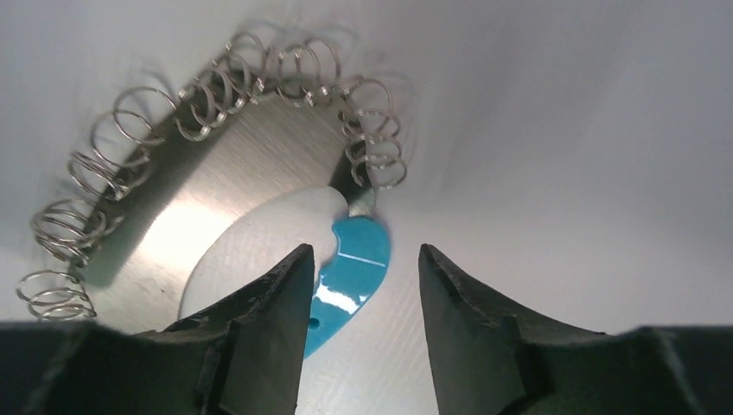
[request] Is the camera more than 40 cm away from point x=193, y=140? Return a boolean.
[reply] False
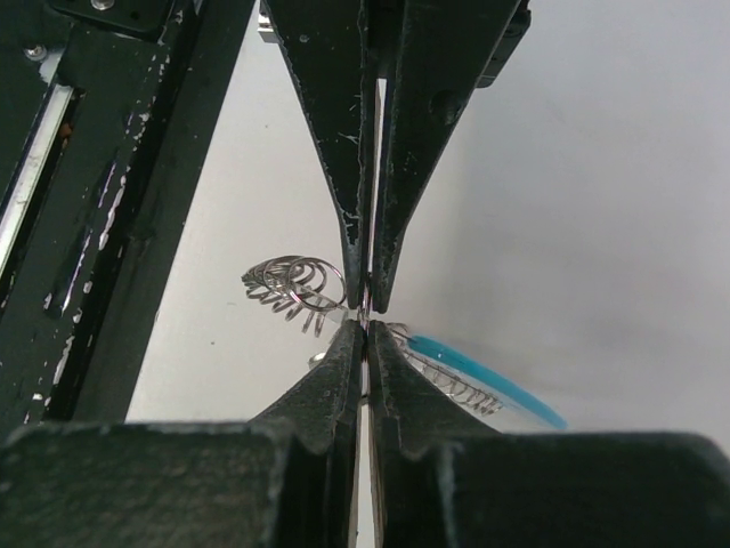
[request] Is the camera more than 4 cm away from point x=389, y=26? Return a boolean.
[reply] True
